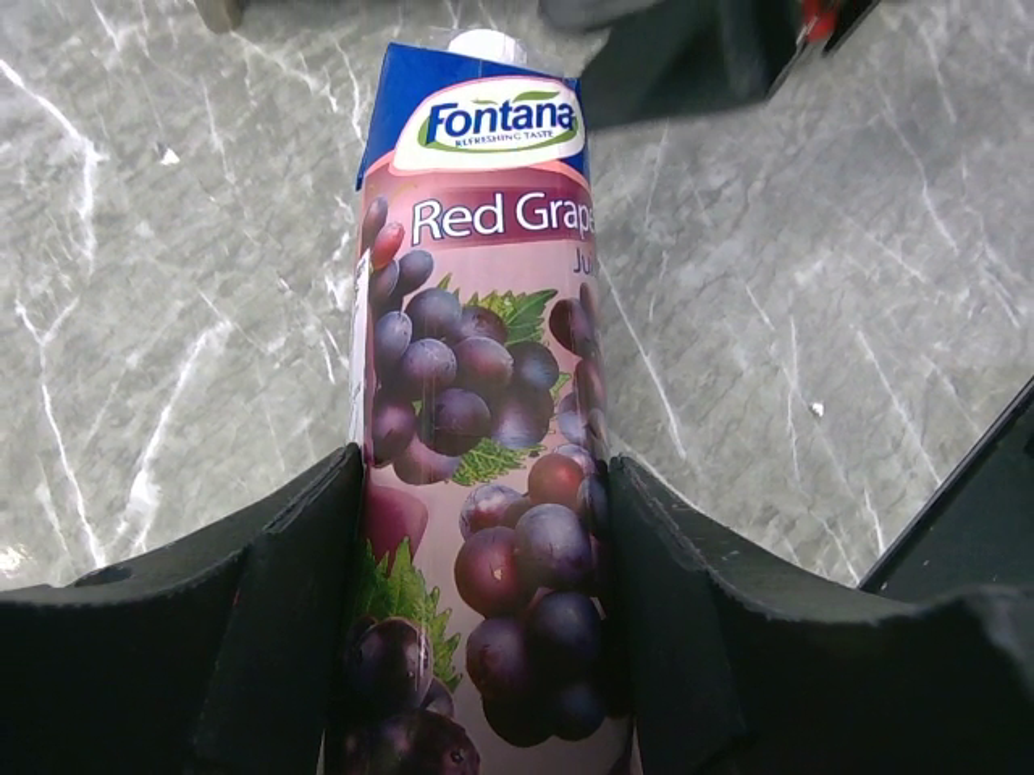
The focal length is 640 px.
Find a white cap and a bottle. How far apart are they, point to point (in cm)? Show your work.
White cap: pixel (482, 44), depth: about 17.0 cm
Bottle: pixel (482, 662), depth: about 11.1 cm
Gap in the image plane: about 14.2 cm
Depth gap = 17.0 - 11.1 = 5.9 cm
Distance = sqrt(gap in the image plane^2 + depth gap^2) = sqrt(14.2^2 + 5.9^2) = 15.4 cm
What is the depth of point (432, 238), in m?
0.143
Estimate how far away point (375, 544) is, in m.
0.122
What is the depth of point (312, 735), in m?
0.110
